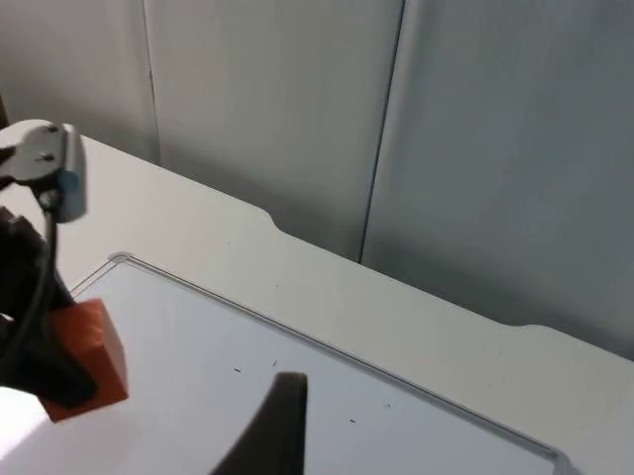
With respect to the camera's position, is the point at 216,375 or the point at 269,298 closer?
the point at 216,375

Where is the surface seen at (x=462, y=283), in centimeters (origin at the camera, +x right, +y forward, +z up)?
(20.3, 84.0, -3.9)

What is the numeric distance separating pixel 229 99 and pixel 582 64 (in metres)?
0.480

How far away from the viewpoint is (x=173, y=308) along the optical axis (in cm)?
73.2

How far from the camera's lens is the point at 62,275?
76.4cm

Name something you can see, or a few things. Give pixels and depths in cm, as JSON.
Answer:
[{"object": "held orange cube", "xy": [90, 358], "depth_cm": 37.1}, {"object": "grey partition wall", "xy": [494, 148], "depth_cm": 70.1}]

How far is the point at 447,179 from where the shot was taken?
75.8cm

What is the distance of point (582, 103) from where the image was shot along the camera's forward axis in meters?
0.622

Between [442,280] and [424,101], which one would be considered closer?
[424,101]

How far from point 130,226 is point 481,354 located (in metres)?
0.502

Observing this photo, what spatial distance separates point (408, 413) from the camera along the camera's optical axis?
0.647 m

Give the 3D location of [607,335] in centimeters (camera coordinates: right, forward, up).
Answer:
(36.9, 77.1, -10.2)

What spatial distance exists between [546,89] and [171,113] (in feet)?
1.873

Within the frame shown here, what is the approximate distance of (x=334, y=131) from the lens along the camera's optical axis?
2.660 ft

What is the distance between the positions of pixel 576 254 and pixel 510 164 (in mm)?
137

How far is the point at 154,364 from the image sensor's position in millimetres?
665

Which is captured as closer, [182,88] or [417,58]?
[417,58]

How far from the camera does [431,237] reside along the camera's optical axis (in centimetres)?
82.2
